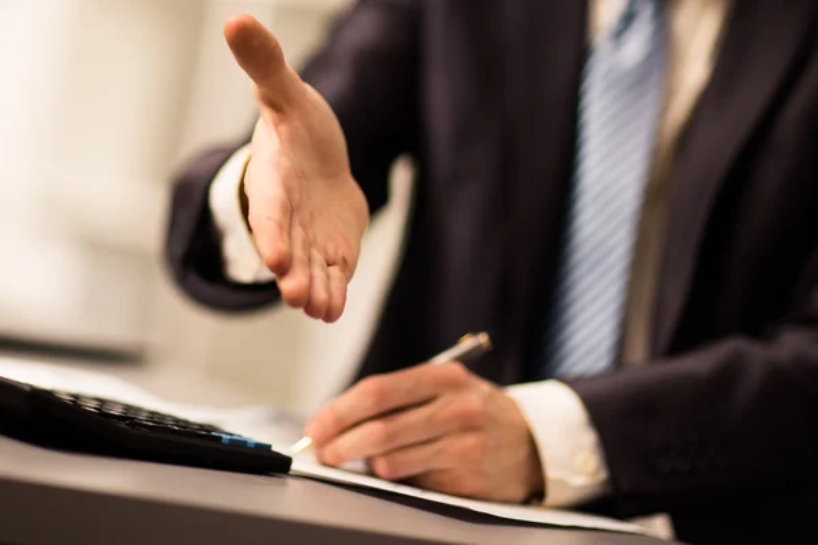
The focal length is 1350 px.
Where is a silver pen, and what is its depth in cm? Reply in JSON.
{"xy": [443, 357], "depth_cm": 82.1}
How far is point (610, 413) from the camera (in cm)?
85.8
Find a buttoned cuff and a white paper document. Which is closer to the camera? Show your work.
Buttoned cuff: pixel (235, 224), depth ≈ 80.5 cm
White paper document: pixel (465, 503), depth ≈ 71.7 cm
Compare the depths: 71.7 < 80.5
Closer to the camera: white paper document
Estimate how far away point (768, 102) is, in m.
1.059
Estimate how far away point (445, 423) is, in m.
0.795
